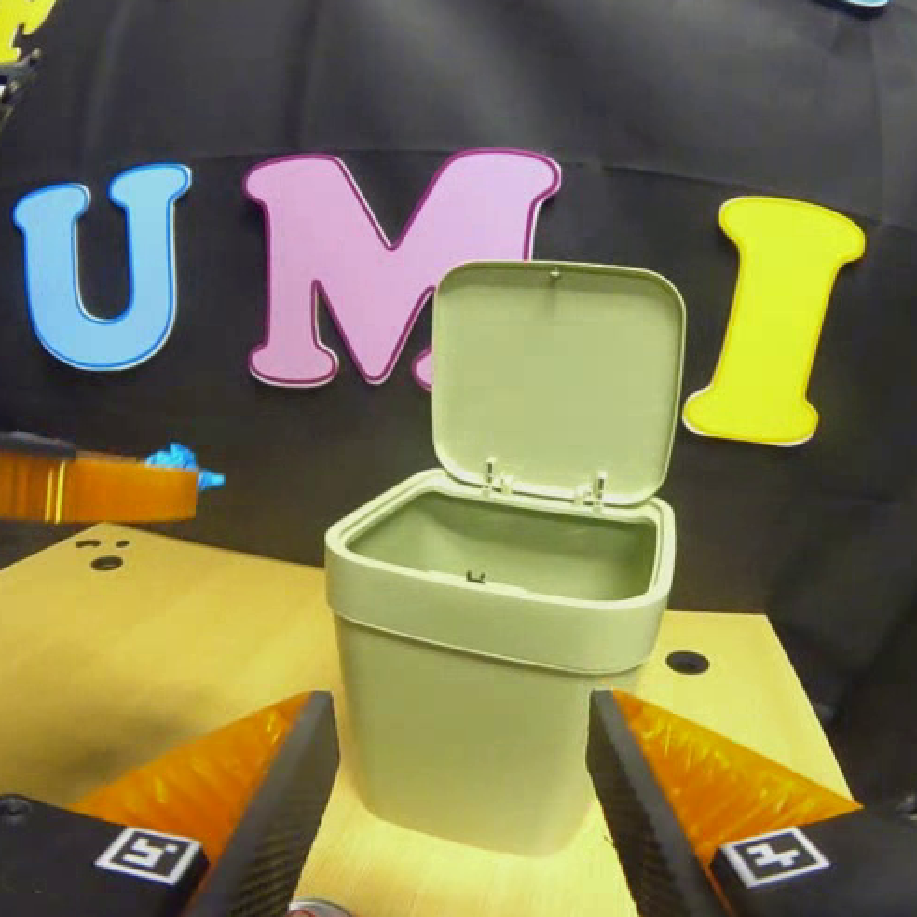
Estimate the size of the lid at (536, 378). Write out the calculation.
Actual size: about 19.2 cm
Edges: (432, 371), (679, 388)
Apparent size = sqrt((679 - 432)^2 + (388 - 371)^2) = 248 px
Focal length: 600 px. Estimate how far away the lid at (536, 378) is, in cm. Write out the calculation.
Depth = focal length * actual size / apparent size = 600 * 19.2 / 248 = 46.5 cm
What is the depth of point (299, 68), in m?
0.54
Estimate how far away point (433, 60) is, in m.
0.52
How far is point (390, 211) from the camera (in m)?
0.59
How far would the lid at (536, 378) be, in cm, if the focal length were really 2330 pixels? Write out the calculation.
Depth = focal length * actual size / apparent size = 2330 * 19.2 / 248 = 180.4 cm
